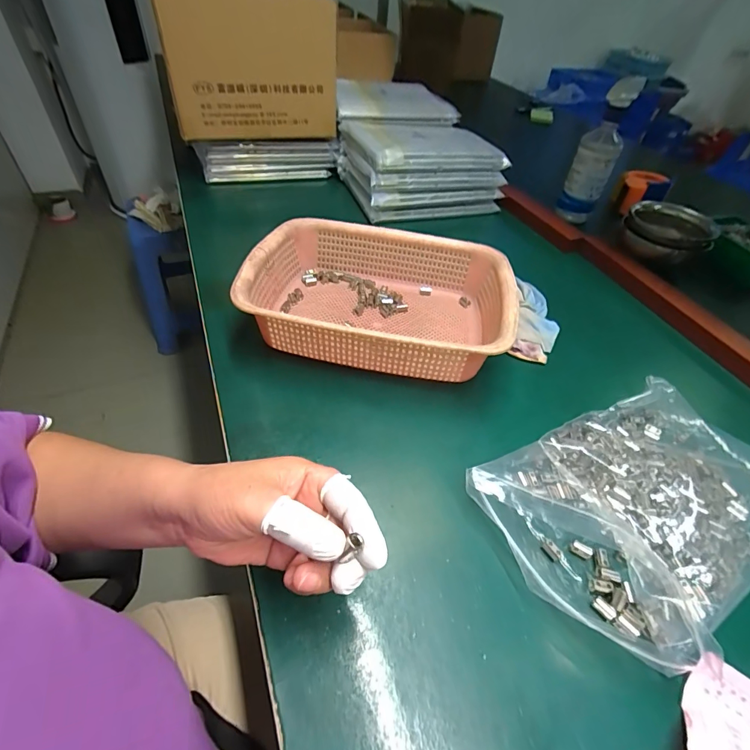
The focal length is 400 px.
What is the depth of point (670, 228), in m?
0.606
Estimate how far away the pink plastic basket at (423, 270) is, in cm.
47.0
